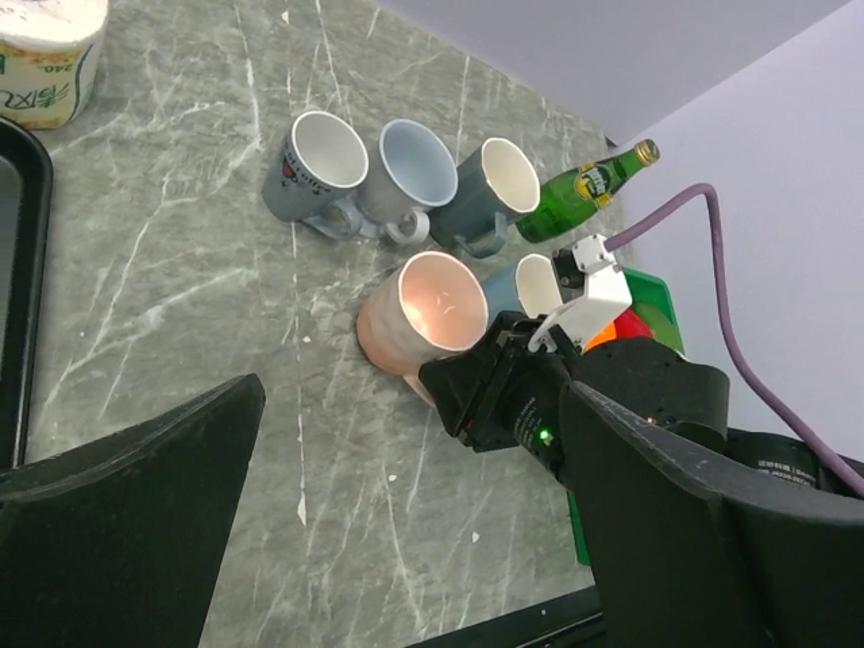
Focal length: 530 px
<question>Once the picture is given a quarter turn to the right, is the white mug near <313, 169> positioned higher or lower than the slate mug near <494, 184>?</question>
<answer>Higher.</answer>
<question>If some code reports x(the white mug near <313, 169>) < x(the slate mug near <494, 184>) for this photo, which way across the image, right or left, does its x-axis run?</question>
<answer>Right.</answer>
